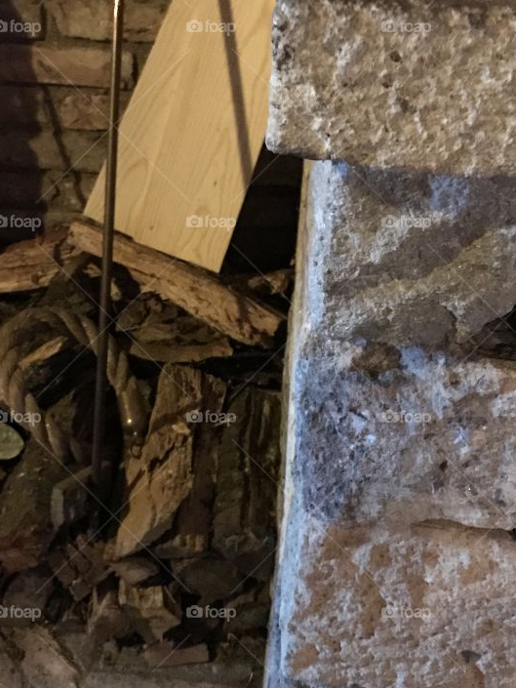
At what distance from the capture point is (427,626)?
1.38m

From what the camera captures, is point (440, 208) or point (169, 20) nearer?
point (440, 208)

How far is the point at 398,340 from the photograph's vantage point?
1.15 m

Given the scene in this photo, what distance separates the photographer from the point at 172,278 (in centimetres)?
278

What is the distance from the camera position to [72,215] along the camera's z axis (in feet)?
9.97

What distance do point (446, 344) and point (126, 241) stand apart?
5.99 ft

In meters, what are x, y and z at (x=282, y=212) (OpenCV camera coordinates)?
(0.07, -0.41, 2.98)

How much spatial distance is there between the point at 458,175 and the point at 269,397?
1801 millimetres

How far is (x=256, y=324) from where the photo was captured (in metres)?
2.72

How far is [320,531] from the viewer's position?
1304 mm

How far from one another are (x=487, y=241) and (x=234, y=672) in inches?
73.9

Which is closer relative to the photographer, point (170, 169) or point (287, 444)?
point (287, 444)

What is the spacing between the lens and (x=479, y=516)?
1.26 metres

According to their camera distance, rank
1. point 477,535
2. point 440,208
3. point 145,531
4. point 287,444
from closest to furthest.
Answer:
point 440,208, point 477,535, point 287,444, point 145,531

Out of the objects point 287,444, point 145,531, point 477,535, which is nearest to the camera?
point 477,535

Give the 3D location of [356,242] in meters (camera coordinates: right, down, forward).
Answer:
(0.11, -0.11, 1.07)

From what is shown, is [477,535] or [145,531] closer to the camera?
[477,535]

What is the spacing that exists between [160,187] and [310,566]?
1.71 meters

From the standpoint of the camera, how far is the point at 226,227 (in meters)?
2.81

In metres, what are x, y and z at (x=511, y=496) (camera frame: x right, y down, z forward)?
(0.32, 0.20, 1.24)

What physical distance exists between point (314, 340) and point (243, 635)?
1.70 meters

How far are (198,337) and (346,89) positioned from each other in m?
1.89

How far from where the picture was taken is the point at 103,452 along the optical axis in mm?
2699
